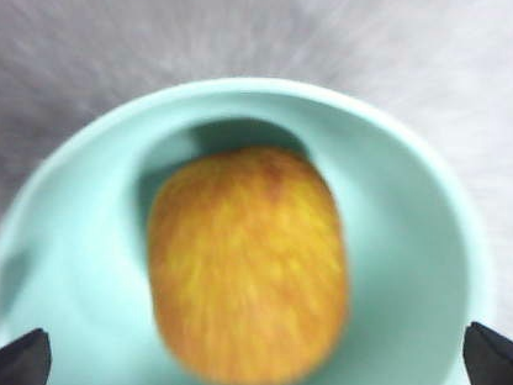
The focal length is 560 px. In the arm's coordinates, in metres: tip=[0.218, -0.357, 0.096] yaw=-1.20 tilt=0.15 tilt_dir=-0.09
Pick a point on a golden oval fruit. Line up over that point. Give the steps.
Golden oval fruit: pixel (248, 268)
Where the gripper would land: (257, 297)
Offset right in the image ≈ -0.002 m
Offset up in the image ≈ 0.008 m
Image right, in the arm's axes = (cos(yaw), sin(yaw)) = (cos(-1.20), sin(-1.20)) = (0.362, -0.932)
Image up, in the arm's axes = (-sin(yaw), cos(yaw)) = (0.932, 0.362)
Move = offset right × image right + offset up × image up = -0.002 × (0.362, -0.932) + 0.008 × (0.932, 0.362) = (0.007, 0.005) m
Goal = tip + move = (0.218, -0.357) + (0.007, 0.005) = (0.225, -0.352) m
Length of the move = √(0.007² + 0.005²) = 0.009 m
Lined up before moving (within 0.02 m)? 0.009 < 0.02, so yes
